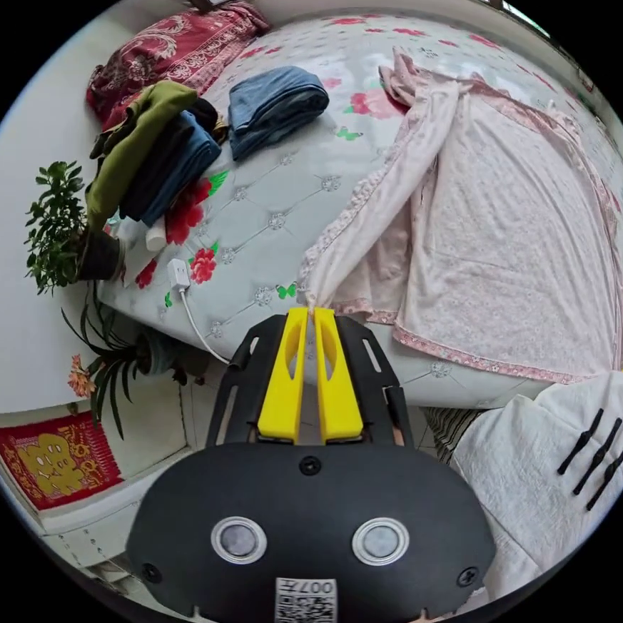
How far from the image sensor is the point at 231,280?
12.90 inches

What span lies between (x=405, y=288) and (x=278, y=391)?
0.226m

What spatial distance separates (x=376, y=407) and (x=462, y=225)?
0.921 ft

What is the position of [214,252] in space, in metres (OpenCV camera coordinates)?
(-0.183, -0.110, 0.345)

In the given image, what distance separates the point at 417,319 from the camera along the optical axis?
235 mm

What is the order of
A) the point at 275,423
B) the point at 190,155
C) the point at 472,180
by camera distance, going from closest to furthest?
the point at 275,423, the point at 472,180, the point at 190,155

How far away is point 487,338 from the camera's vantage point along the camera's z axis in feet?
0.687

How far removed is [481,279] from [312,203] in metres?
0.270

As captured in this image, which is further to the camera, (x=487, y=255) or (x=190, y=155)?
(x=190, y=155)

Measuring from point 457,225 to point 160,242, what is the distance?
22.91 inches

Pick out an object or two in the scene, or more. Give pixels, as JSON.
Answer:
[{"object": "pale pink floral cotton shirt", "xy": [498, 247]}, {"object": "dark red patterned quilt", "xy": [173, 51]}, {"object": "folded blue denim garment", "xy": [275, 108]}]

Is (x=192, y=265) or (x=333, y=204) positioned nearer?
(x=333, y=204)

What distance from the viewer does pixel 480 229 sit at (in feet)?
0.677

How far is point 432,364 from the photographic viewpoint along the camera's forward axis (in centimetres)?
23.7

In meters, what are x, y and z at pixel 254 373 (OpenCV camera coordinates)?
(-0.024, 0.025, 0.079)

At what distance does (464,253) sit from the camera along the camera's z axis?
216 mm

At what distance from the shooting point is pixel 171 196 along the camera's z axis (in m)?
0.344

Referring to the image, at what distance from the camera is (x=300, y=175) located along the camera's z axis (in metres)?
0.296
